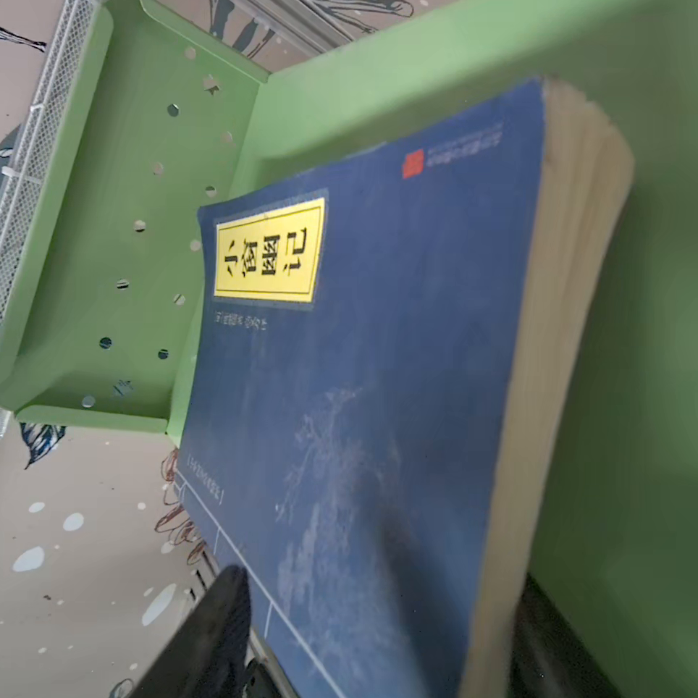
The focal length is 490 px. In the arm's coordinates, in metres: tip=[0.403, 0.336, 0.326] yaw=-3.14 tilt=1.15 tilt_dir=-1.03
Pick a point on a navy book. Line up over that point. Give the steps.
Navy book: pixel (401, 285)
Spot straight below the gripper: (395, 586)
Error right in the picture ≈ 0.008 m
Error up in the picture ≈ 0.059 m
Picture right, in the arm's axes = (cos(yaw), sin(yaw)) = (cos(-3.14), sin(-3.14)) = (-1.000, -0.002)
Picture up, in the arm's axes = (-sin(yaw), cos(yaw)) = (0.002, -1.000)
Move = error right * picture right + error up * picture up = 0.008 * (-1.000, -0.002) + 0.059 * (0.002, -1.000) = (-0.008, -0.059) m
Goal = tip + move = (0.403, 0.336) + (-0.008, -0.059) = (0.395, 0.277) m
Length of the move = sqrt((-0.008)^2 + (-0.059)^2) = 0.060 m
Lined up to begin with (within 0.02 m)? 0.060 >= 0.02, so no
